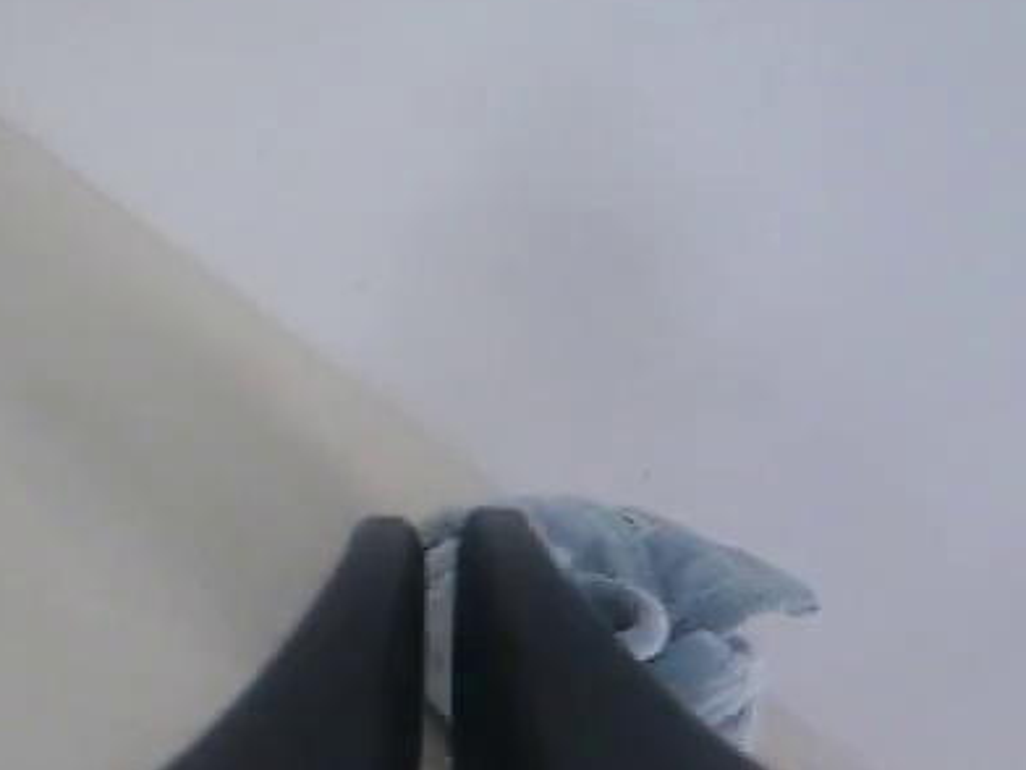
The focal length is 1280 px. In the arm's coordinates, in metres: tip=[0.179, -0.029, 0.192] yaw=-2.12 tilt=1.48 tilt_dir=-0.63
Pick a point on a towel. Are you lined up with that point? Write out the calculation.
Towel: at (655, 595)
Going straight down, the gripper lands: below the picture
Error right in the picture ~ 0.249 m
Error up in the picture ~ 0.345 m
Picture right, in the arm's axes = (cos(yaw), sin(yaw)) = (cos(-2.12), sin(-2.12)) = (-0.522, -0.853)
Picture up, in the arm's axes = (-sin(yaw), cos(yaw)) = (0.853, -0.522)
Move = error right * picture right + error up * picture up = 0.249 * (-0.522, -0.853) + 0.345 * (0.853, -0.522) = (0.164, -0.392) m
Goal = tip + move = (0.179, -0.029) + (0.164, -0.392) = (0.343, -0.421) m
Length of the move = sqrt(0.164**2 + (-0.392)**2) = 0.425 m
Lined up (within 0.02 m)? 0.425 >= 0.02, so no
